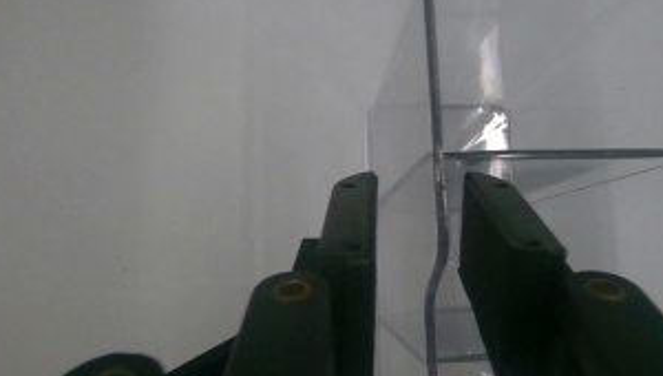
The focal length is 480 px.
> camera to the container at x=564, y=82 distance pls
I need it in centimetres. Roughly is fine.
20 cm
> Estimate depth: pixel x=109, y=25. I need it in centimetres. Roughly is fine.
19 cm
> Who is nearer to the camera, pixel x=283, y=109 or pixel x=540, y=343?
pixel x=540, y=343
